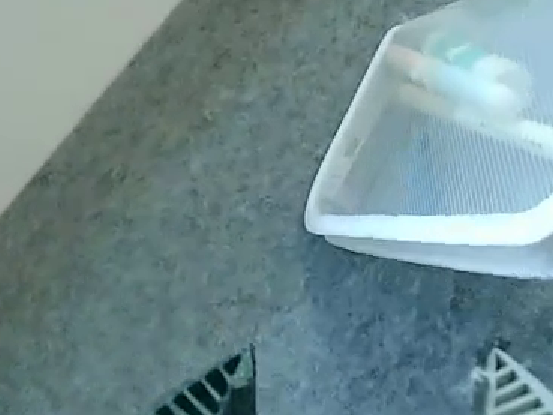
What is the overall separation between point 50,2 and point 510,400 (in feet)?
1.398

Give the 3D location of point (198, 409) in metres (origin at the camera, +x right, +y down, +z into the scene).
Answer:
(-0.013, 0.033, 0.110)

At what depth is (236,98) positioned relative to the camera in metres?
0.434

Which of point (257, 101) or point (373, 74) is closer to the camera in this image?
point (373, 74)

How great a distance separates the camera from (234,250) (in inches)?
15.34

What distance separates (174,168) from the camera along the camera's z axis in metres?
0.436

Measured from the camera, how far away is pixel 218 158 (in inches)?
16.61

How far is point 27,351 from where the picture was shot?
1.431 feet

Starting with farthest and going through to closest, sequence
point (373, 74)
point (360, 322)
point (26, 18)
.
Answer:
point (26, 18)
point (373, 74)
point (360, 322)

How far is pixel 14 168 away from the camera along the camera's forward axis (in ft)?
1.639

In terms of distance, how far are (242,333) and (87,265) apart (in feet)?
0.431

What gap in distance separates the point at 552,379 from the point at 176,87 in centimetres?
29.9

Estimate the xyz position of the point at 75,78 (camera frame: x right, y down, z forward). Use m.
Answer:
(-0.143, -0.091, 0.493)

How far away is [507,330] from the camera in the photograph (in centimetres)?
30.2

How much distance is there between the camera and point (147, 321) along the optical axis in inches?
15.75

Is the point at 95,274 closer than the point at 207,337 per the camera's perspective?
No

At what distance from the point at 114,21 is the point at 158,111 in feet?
0.260
